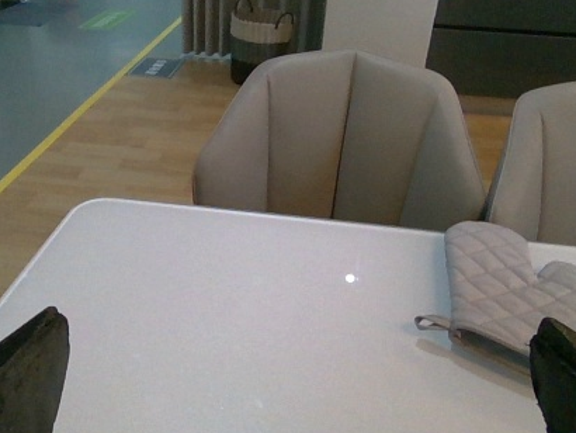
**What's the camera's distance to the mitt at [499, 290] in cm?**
65.3 cm

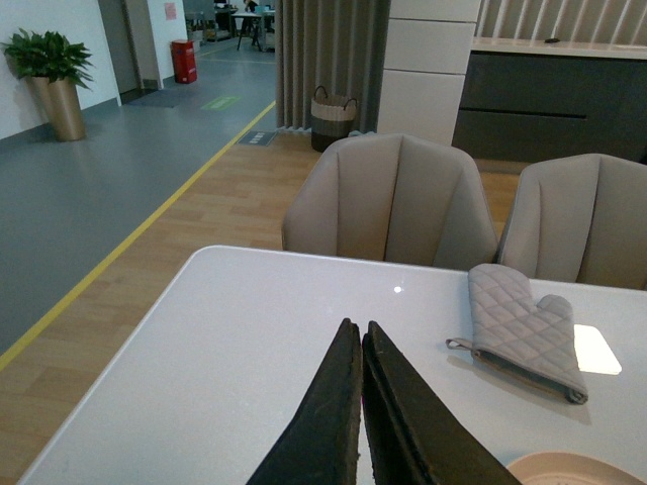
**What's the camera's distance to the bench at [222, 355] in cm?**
57.5 cm

